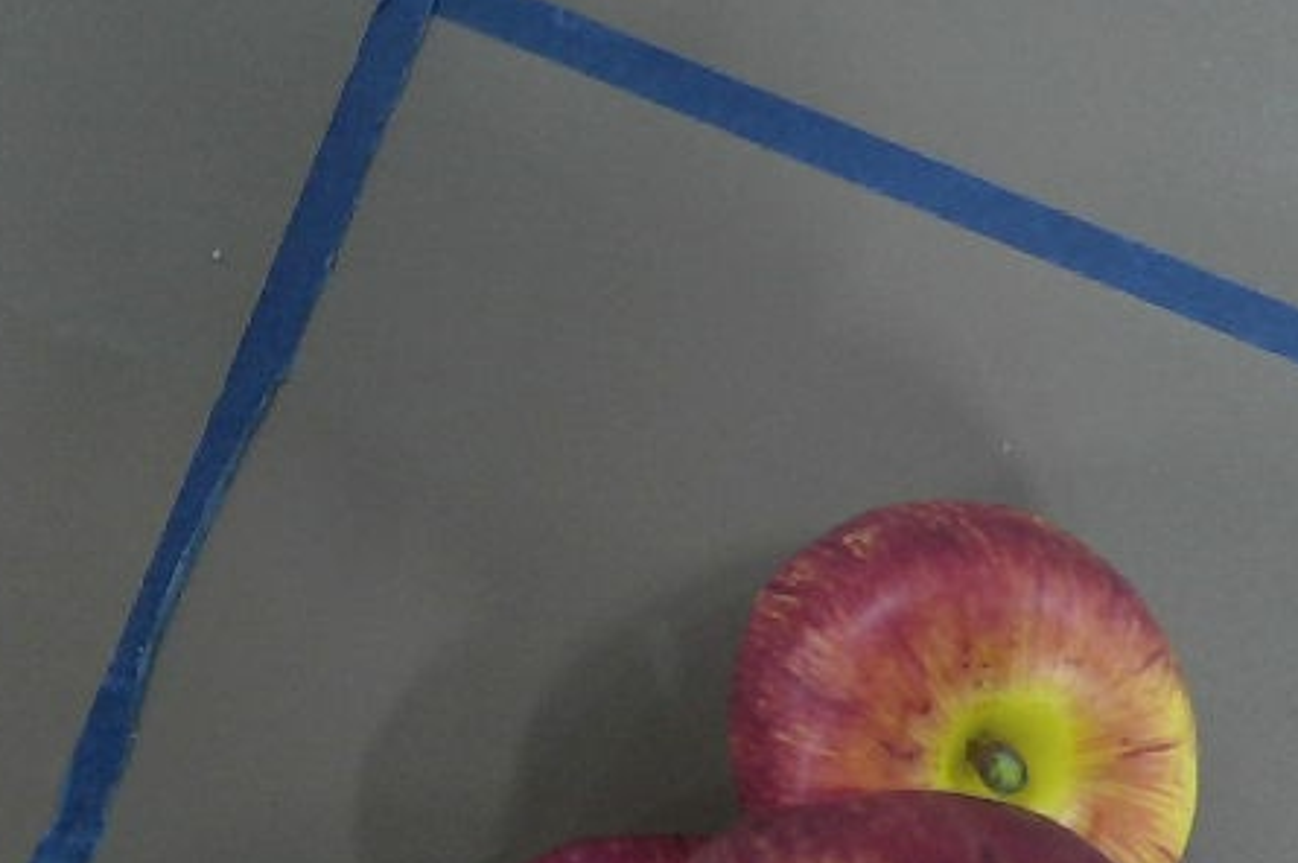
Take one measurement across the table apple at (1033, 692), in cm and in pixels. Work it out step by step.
Actual size ≈ 6.8 cm
Edge pixels: (748, 628), (1195, 729)
Apparent size = √((1195 - 748)² + (729 - 628)²) = 458 px
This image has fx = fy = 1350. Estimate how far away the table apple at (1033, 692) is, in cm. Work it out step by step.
Depth = focal length × actual size / apparent size = 1350 × 6.8 / 458 = 20.0 cm
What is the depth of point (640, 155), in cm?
25.0
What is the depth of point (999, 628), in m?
0.193
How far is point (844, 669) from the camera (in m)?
0.193
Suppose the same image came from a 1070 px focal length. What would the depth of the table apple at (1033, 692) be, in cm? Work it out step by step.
Depth = focal length × actual size / apparent size = 1070 × 6.8 / 458 = 15.9 cm
